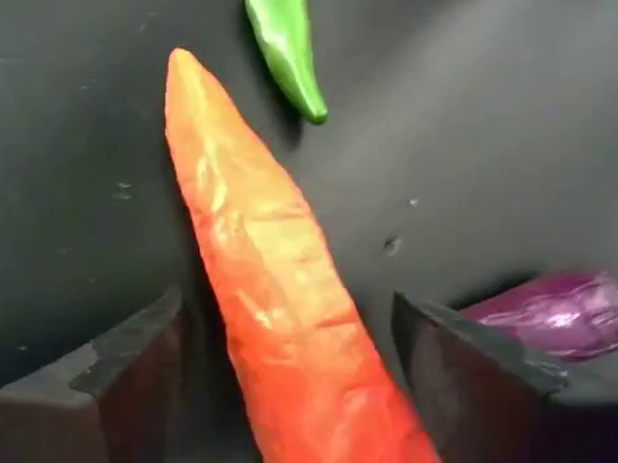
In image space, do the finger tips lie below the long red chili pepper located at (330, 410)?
no

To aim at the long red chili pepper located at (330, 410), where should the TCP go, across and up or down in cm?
0.4 cm to the right, 0.2 cm down

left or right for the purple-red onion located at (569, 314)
right

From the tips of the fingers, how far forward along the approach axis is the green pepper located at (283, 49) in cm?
about 1.7 cm

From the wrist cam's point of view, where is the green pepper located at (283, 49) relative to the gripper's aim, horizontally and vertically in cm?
0.3 cm to the left, 6.4 cm up

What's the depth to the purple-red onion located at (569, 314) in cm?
about 10.1 cm

